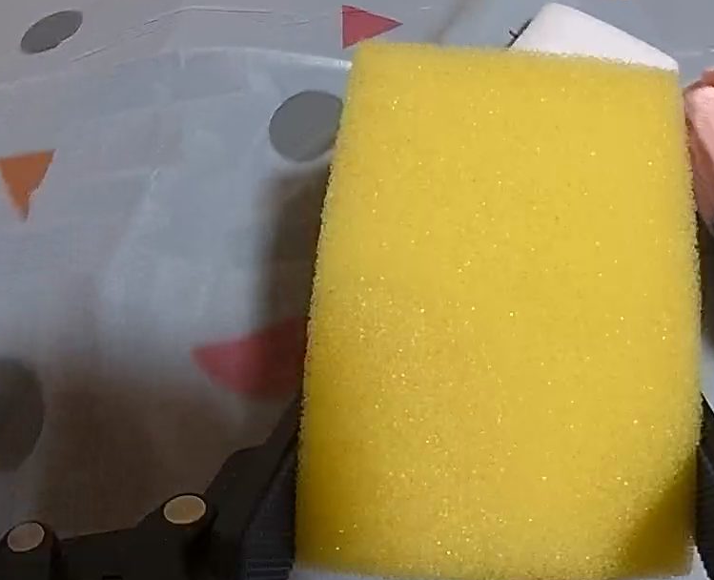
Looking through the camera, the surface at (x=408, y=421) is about 9 centimeters away.
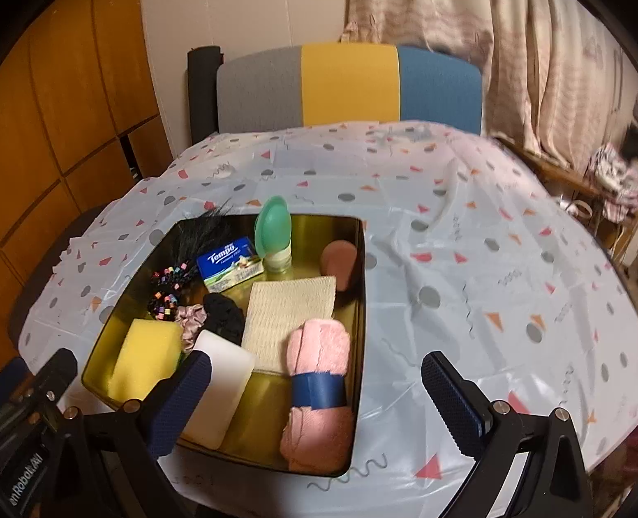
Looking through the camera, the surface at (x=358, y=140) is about 74 centimeters away.
